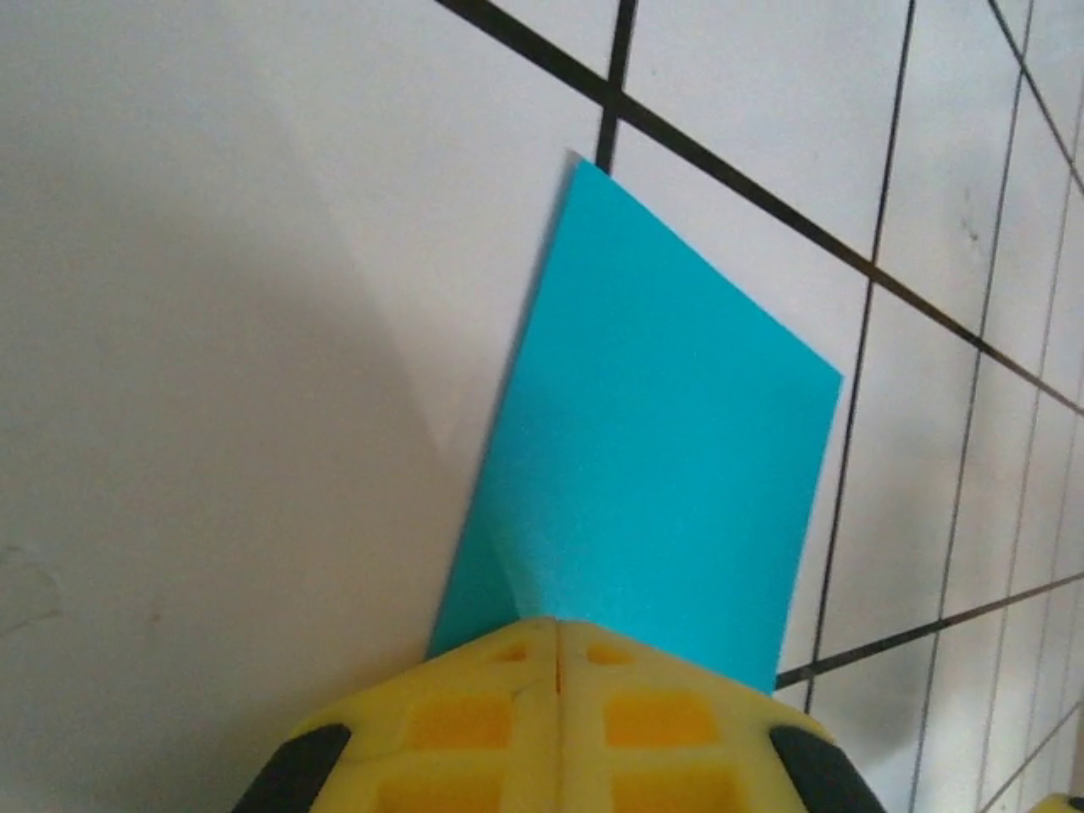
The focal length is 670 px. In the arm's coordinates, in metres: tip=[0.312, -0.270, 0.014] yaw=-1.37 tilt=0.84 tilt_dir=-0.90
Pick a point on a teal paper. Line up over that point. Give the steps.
Teal paper: at (646, 490)
Going straight down, the gripper lands at: (526, 643)
Gap right in the picture ≈ 0.026 m
Gap up in the picture ≈ 0.018 m
Picture right, in the arm's axes = (cos(yaw), sin(yaw)) = (cos(-1.37), sin(-1.37)) = (0.199, -0.980)
Picture up, in the arm's axes = (-sin(yaw), cos(yaw)) = (0.980, 0.199)
Move = gap right * picture right + gap up * picture up = 0.026 * (0.199, -0.980) + 0.018 * (0.980, 0.199) = (0.023, -0.022) m
Target = tip + move = (0.312, -0.270) + (0.023, -0.022) = (0.335, -0.292) m
Distance to move = sqrt(0.023^2 + (-0.022)^2) = 0.032 m
Lined up before moving (within 0.02 m)? 0.032 >= 0.02, so no
